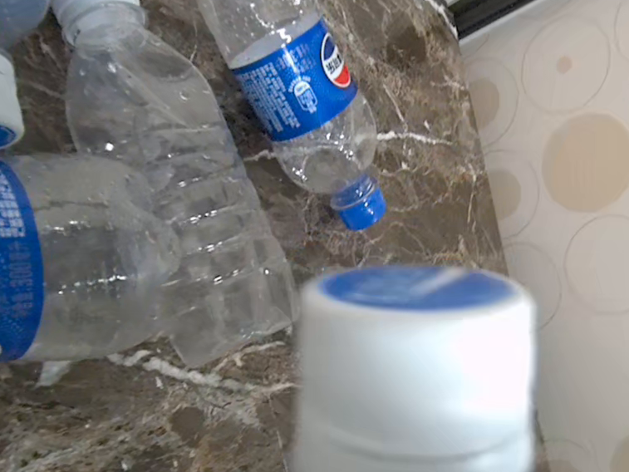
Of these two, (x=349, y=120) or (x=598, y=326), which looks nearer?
(x=349, y=120)

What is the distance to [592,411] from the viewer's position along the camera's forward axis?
1.857 feet

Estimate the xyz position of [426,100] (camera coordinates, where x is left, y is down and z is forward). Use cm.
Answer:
(-10.8, -11.8, 52.2)

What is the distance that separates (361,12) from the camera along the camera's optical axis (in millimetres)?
473

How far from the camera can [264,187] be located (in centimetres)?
33.3

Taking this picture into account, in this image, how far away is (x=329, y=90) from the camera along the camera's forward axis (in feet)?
1.012

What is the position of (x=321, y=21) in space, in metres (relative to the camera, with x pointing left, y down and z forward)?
(-0.007, -0.105, 0.310)

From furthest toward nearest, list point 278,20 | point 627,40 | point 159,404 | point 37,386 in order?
point 627,40 > point 278,20 > point 159,404 > point 37,386

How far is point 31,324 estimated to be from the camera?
17.2 cm

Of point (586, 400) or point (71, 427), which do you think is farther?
point (586, 400)

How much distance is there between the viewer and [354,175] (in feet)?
1.088

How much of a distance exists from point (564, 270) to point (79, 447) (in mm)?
529

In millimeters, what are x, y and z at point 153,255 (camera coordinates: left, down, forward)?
(50, 7, 195)

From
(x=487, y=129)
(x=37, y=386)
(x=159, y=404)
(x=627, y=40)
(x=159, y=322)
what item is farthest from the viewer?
(x=487, y=129)

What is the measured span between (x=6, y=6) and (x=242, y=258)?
0.104 metres

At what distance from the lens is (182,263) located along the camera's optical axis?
0.722 feet

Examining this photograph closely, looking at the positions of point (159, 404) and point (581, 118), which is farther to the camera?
point (581, 118)

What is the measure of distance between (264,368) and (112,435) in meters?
0.082

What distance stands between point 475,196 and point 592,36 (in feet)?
0.751

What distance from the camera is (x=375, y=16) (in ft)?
1.606

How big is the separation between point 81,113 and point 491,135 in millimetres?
530

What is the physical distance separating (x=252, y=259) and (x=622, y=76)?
0.518m

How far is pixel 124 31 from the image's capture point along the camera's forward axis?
0.250 metres
